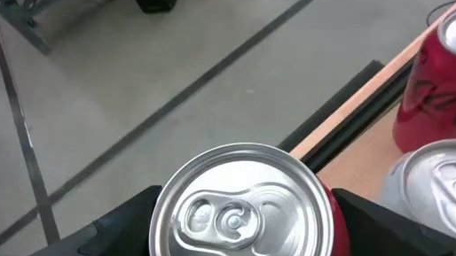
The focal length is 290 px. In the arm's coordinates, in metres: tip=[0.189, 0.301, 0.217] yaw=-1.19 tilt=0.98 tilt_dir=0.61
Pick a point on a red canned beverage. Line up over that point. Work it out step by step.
Red canned beverage: pixel (239, 222)
Where the gripper would land: (247, 199)
Gap right in the picture ≈ 0.003 m
Gap up in the picture ≈ -0.016 m
Picture right, in the arm's axes = (cos(yaw), sin(yaw)) = (cos(-1.19), sin(-1.19)) = (0.372, -0.928)
Picture up, in the arm's axes = (-sin(yaw), cos(yaw)) = (0.928, 0.372)
Move = gap right × picture right + gap up × picture up = 0.003 × (0.372, -0.928) + (-0.016) × (0.928, 0.372) = (-0.014, -0.009) m
New position = tip + move = (0.189, 0.301) + (-0.014, -0.009) = (0.175, 0.292) m
Distance to move = √((-0.014)² + (-0.009)²) = 0.017 m
Lined up before moving (within 0.02 m)? 0.017 < 0.02, so yes
